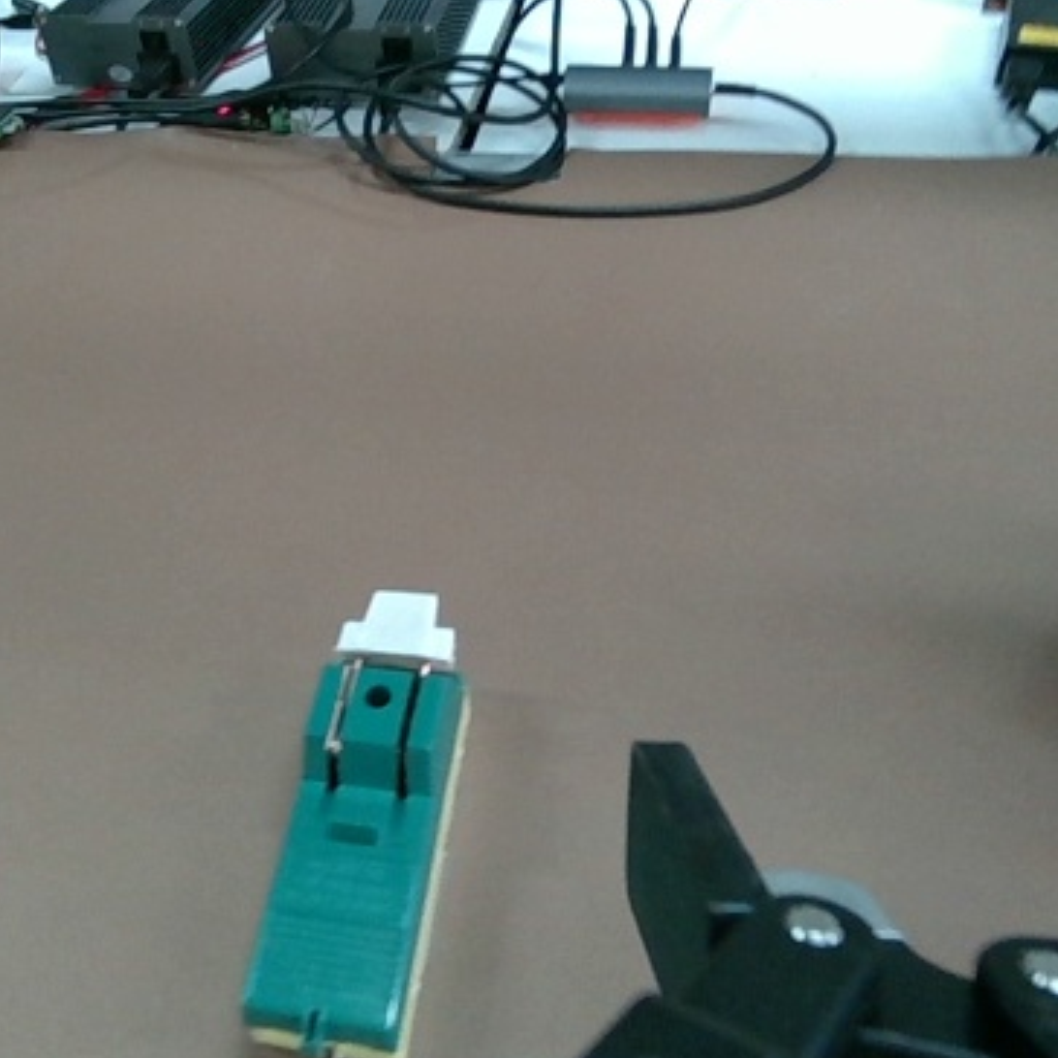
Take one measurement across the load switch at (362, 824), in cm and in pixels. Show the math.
Real size ≈ 4.7 cm
Opposite edges: (291, 810), (445, 841)
Size in pixels = √((445 - 291)² + (841 - 810)²) = 157 px
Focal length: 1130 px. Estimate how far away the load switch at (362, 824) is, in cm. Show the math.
Depth = focal length × real size / size in pixels = 1130 × 4.7 / 157 = 33.8 cm
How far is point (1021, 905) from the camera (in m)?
0.333
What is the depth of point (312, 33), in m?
0.764
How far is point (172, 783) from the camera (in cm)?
39.1
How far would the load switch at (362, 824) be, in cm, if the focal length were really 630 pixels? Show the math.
Depth = focal length × real size / size in pixels = 630 × 4.7 / 157 = 18.9 cm
